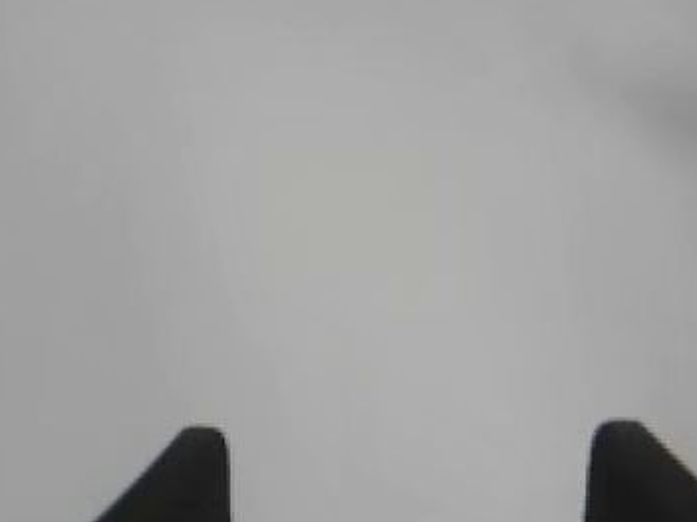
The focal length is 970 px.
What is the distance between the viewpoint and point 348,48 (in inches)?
22.43

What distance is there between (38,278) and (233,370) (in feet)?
0.371

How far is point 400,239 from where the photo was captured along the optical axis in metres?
0.472

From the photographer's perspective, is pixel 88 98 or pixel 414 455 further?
pixel 88 98

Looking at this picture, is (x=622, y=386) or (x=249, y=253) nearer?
(x=622, y=386)

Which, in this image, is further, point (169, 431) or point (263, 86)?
point (263, 86)

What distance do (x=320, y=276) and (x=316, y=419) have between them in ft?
0.249

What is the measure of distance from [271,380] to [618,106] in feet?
0.801

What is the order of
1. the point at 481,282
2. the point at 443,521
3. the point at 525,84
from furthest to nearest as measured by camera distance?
the point at 525,84 > the point at 481,282 > the point at 443,521

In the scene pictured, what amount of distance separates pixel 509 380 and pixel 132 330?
0.560 feet

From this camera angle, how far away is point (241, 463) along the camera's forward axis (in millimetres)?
402

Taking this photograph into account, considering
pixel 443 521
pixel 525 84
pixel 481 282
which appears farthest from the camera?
pixel 525 84

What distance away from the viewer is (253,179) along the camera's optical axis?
506 millimetres

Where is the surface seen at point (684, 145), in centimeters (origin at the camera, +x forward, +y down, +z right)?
(49.8, -6.0, 17.4)

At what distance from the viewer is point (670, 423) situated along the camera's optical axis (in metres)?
0.396

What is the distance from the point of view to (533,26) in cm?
57.1

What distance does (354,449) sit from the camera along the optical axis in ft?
1.318

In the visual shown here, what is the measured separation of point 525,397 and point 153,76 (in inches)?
11.57

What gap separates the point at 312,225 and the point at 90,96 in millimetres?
168

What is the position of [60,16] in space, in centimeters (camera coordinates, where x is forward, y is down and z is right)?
(61.0, -15.2, -17.9)

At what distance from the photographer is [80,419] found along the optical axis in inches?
16.59

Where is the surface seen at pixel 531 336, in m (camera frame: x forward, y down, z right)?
(0.430, 0.033, 0.081)

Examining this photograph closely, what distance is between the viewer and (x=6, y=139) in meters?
0.539
